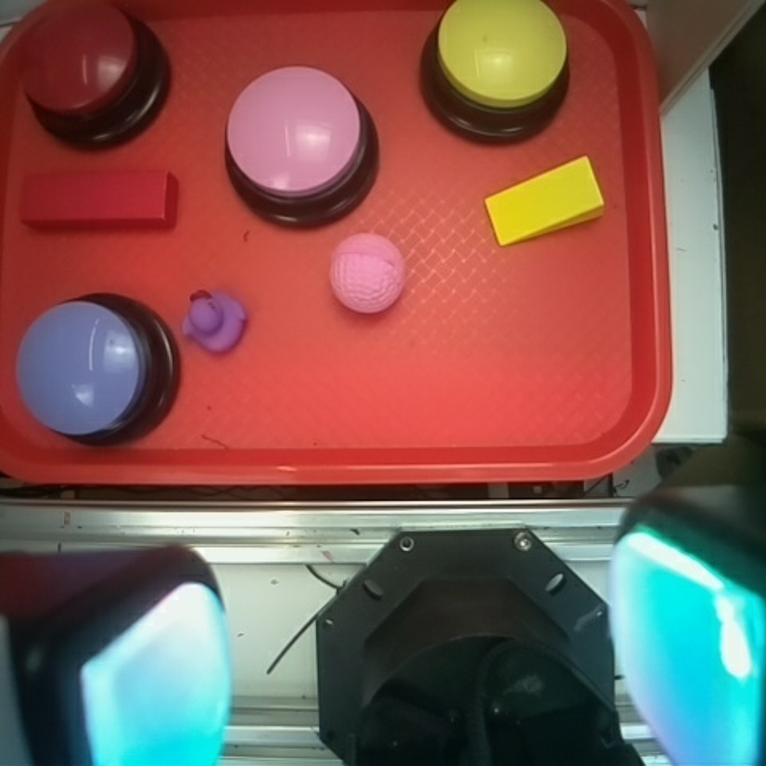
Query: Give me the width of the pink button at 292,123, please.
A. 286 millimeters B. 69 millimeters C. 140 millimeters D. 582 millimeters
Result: B
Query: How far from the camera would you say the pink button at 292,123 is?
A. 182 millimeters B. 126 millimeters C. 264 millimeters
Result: C
